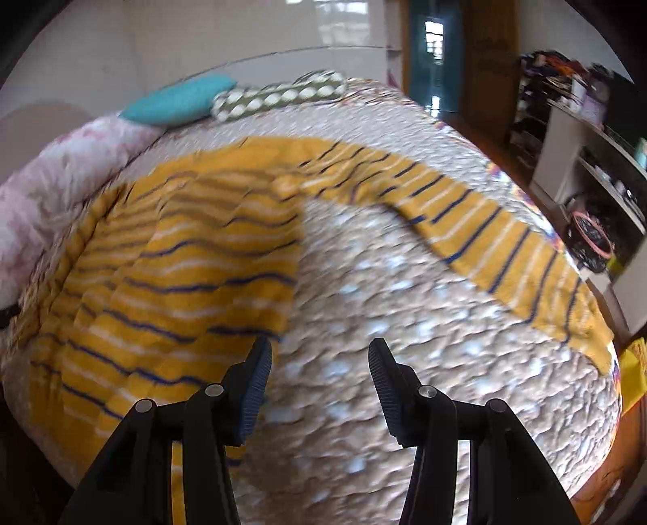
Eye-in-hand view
Q1. Assess if the turquoise pillow at (x=178, y=101) is at a larger distance from the camera than the spot at (x=235, y=239). Answer in JSON.
A1. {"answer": true}

Q2. Assess if the spot at (x=483, y=354) is at a larger distance from the camera than the dotted olive pillow at (x=279, y=97). Answer in JSON.
A2. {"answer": false}

Q3. Assess if the spot at (x=337, y=81) is at a larger distance from the camera than the spot at (x=335, y=65). Answer in JSON.
A3. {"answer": false}

Q4. Assess if the spot at (x=409, y=241) is at a larger distance from the camera than the spot at (x=205, y=189). Answer in JSON.
A4. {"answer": false}

